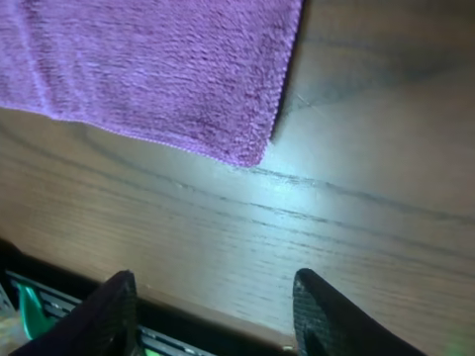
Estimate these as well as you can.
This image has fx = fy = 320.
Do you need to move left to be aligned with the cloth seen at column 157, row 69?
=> yes
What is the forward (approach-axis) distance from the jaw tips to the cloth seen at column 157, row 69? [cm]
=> Close to 9.4 centimetres.
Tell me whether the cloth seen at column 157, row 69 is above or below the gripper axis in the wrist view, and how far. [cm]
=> Looks like 5.3 centimetres up.
